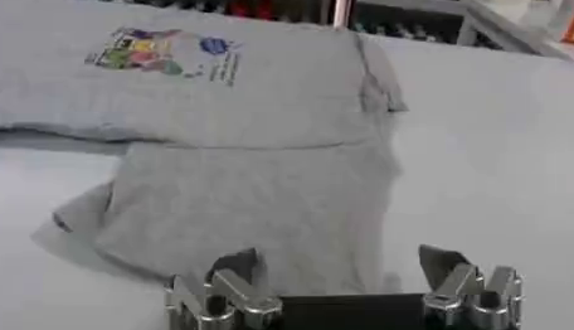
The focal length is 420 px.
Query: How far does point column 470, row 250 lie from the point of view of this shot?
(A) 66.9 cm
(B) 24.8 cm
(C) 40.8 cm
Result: B
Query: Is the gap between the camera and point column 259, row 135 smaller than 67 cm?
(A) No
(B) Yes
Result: B
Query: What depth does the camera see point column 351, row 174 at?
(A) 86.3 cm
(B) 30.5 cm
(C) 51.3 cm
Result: B
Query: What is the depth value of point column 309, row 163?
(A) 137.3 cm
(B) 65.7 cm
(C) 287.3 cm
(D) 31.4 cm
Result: D
